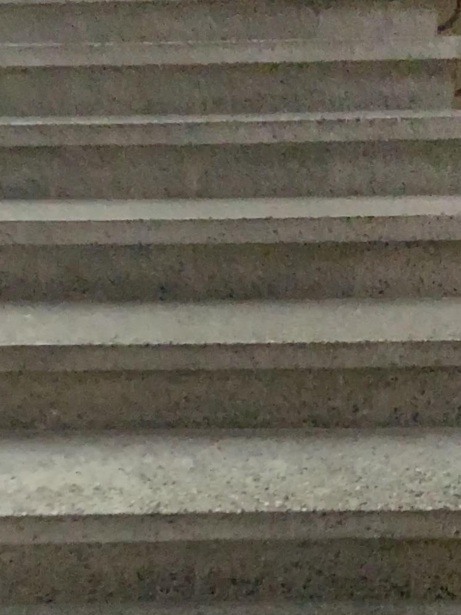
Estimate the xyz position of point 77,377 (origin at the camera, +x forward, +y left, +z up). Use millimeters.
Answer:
(1573, 252, -115)

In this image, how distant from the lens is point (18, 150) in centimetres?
214

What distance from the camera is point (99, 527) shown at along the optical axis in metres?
1.31

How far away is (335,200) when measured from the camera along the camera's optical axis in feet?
6.23

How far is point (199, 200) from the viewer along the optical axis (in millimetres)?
1953

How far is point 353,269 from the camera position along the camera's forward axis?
185 centimetres

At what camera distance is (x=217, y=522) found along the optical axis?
132cm

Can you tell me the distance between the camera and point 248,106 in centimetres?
234

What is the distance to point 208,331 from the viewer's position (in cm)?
162

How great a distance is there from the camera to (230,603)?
1349 millimetres

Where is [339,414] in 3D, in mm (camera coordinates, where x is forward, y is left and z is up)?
(1613, -183, -178)

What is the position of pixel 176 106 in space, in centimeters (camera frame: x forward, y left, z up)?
(233, 13, 48)

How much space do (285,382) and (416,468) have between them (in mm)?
269

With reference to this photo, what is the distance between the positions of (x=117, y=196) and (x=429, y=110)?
700 mm
